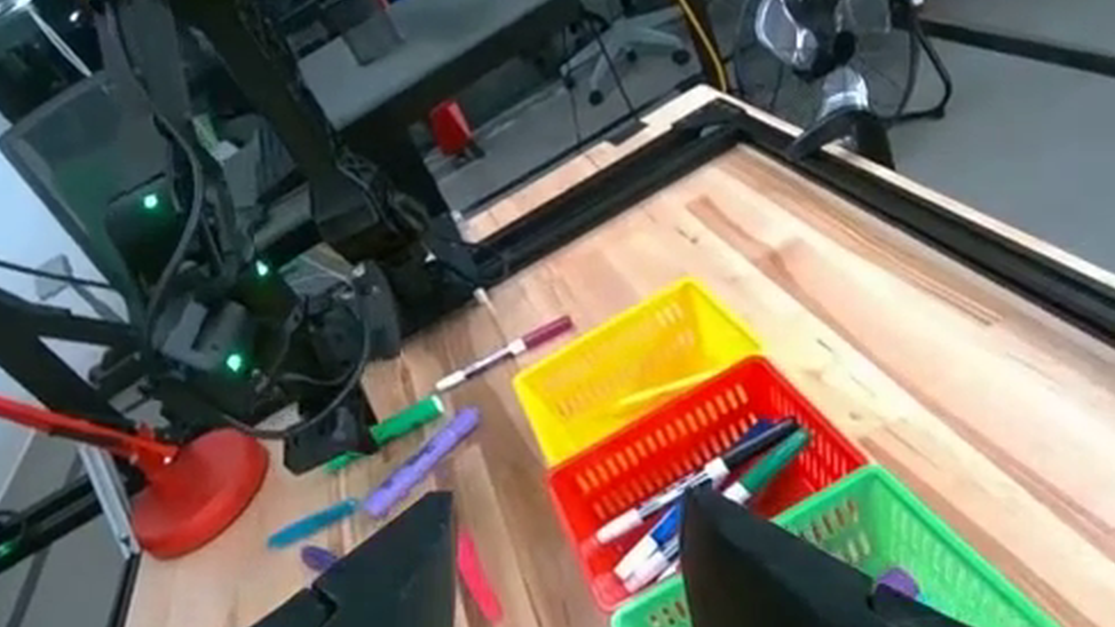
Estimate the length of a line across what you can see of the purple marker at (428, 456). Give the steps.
True span ≈ 12.1 cm
Endpoints: (368, 513), (477, 411)
Apparent span = sqrt((477 - 368)^2 + (513 - 411)^2) = 149 px
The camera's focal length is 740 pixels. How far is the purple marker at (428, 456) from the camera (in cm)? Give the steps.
Distance from the camera = focal length * true span / apparent span = 740 * 12.1 / 149 = 60.1 cm
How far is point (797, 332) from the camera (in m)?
0.528
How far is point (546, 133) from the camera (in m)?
3.484
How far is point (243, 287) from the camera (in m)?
0.501
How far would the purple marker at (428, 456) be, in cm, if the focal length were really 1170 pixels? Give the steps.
Distance from the camera = focal length * true span / apparent span = 1170 * 12.1 / 149 = 95.0 cm
